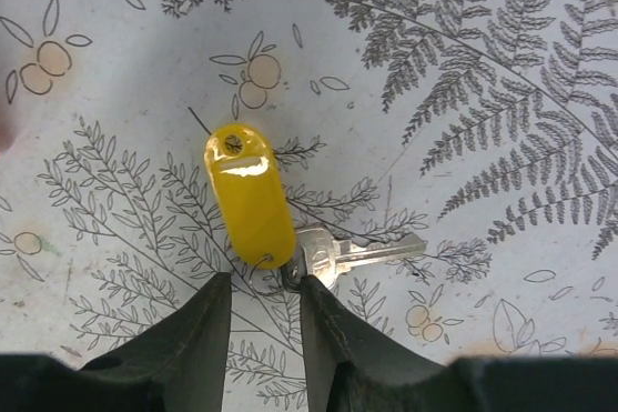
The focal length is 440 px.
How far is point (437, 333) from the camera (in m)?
0.168
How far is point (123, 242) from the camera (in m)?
0.143
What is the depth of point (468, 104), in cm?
13.9
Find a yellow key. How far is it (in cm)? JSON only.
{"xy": [239, 158], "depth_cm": 12.8}
